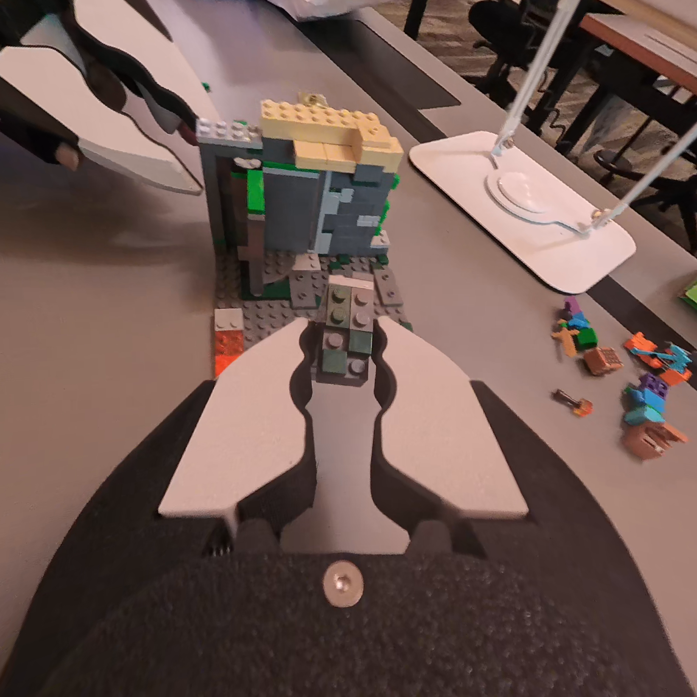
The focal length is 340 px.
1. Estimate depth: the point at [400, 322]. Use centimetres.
23.9 centimeters
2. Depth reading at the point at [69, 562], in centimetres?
5.5 centimeters
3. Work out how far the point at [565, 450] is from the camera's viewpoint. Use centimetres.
22.2 centimeters
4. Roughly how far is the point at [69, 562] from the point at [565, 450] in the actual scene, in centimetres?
25.0 centimeters
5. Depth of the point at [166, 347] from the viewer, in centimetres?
19.7 centimeters
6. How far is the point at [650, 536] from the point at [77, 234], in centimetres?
40.3 centimeters
